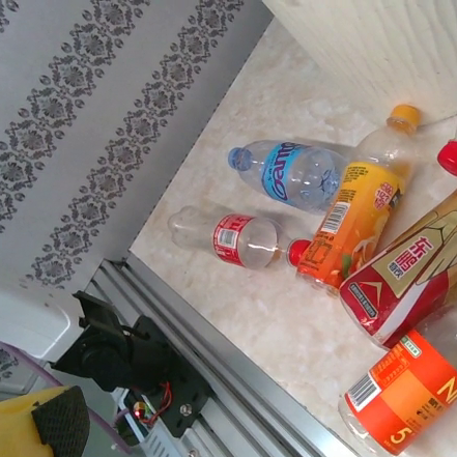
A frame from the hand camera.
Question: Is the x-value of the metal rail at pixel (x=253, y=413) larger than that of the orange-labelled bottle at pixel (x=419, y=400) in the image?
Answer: no

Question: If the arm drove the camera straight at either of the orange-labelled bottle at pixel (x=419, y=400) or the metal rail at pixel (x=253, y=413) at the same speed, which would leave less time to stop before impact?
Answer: the orange-labelled bottle

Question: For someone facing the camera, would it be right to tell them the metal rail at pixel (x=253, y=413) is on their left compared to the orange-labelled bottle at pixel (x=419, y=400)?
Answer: no

